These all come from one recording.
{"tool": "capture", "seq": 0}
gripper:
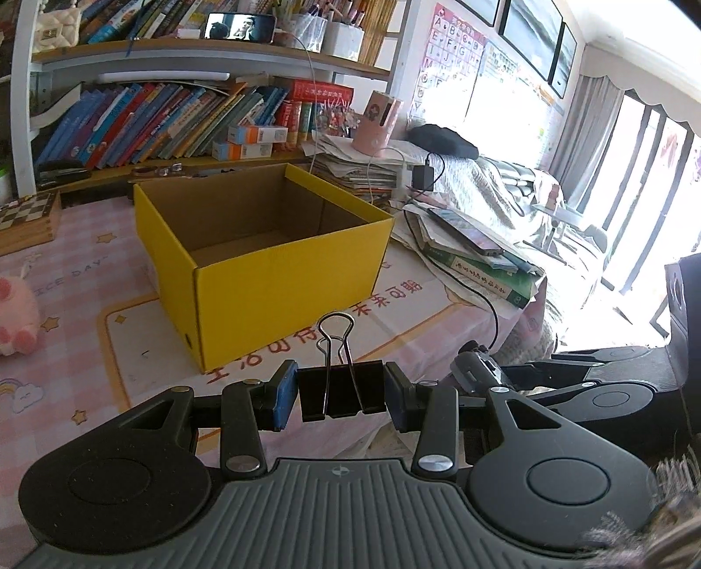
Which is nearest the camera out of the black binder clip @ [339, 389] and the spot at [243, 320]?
The nearer to the camera, of the black binder clip @ [339, 389] and the spot at [243, 320], is the black binder clip @ [339, 389].
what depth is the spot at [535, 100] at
The camera's distance to the spot at [535, 100] comes out to 1.93 metres.
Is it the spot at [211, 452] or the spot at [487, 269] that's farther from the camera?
Looking at the spot at [211, 452] and the spot at [487, 269], the one further back is the spot at [487, 269].
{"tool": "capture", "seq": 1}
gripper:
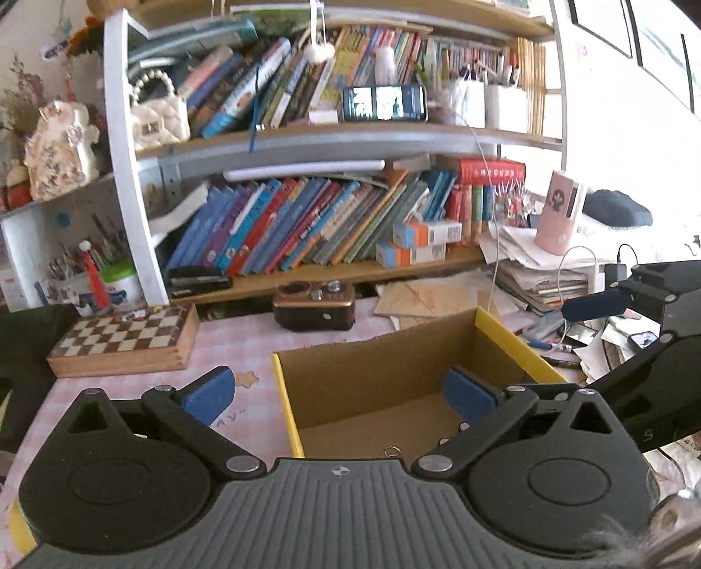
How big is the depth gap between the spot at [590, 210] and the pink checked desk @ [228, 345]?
From the camera, the spot at [590, 210] is more distant than the pink checked desk @ [228, 345] by 0.45 metres.
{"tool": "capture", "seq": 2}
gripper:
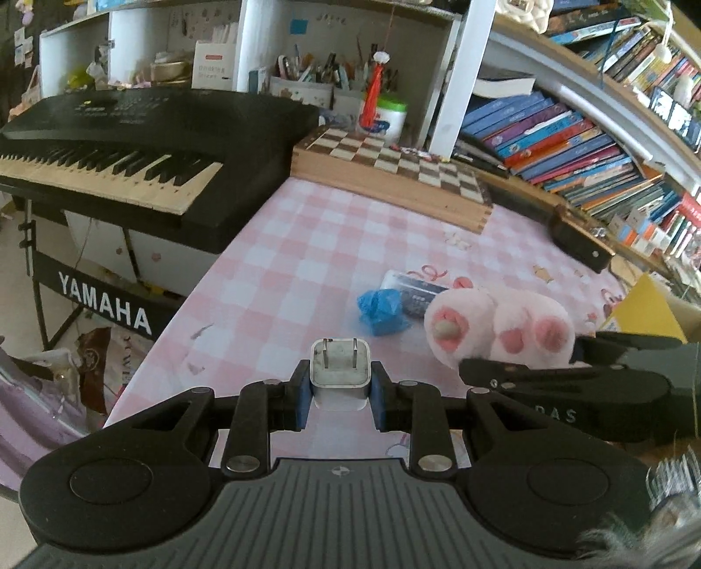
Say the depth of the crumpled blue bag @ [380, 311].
Along the camera's viewing axis, the crumpled blue bag @ [380, 311] is 0.25 metres out.
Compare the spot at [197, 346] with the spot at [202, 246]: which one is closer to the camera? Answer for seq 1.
Of the spot at [197, 346] and the spot at [202, 246], nearest the camera position is the spot at [197, 346].
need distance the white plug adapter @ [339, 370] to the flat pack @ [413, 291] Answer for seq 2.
The flat pack @ [413, 291] lies at a distance from the white plug adapter @ [339, 370] of about 0.16 metres.
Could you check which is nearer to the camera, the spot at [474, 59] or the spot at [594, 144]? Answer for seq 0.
When the spot at [474, 59] and the spot at [594, 144] are compared by distance to the camera, the closer is the spot at [474, 59].
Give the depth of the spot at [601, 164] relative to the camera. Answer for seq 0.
The camera sees the spot at [601, 164] at a depth of 2.61 metres.
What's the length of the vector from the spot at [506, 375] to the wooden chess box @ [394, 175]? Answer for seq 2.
The Euclidean distance from the spot at [506, 375] to the wooden chess box @ [394, 175] measures 0.32 metres.
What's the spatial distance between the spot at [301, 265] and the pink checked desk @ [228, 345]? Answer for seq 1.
The real-world distance between the spot at [301, 265] and the pink checked desk @ [228, 345] is approximately 0.25 metres.
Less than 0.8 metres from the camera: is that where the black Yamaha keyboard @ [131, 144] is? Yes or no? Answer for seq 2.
yes
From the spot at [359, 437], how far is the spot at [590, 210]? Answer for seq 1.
The estimated distance from the spot at [590, 210] to the spot at [359, 437] is 1.24 metres.
